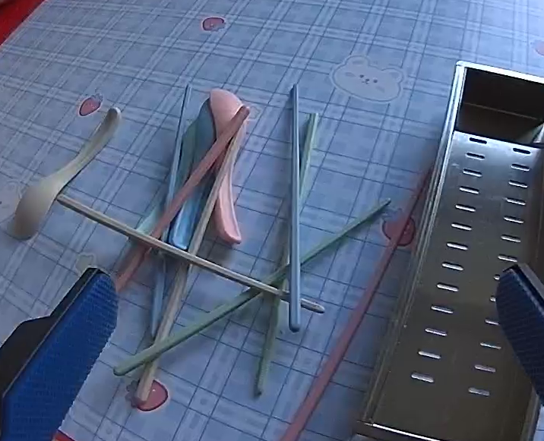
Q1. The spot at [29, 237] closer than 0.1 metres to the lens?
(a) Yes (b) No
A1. (b) No

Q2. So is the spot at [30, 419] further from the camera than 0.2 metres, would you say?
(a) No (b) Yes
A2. (a) No

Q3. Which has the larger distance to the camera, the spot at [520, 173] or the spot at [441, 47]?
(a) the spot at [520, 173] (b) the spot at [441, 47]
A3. (b) the spot at [441, 47]

